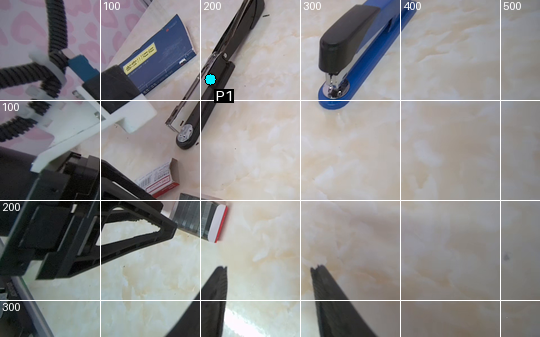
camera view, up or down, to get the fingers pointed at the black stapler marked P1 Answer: up
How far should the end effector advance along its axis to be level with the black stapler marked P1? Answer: 253 mm
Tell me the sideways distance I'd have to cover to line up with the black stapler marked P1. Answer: 84 mm to the left
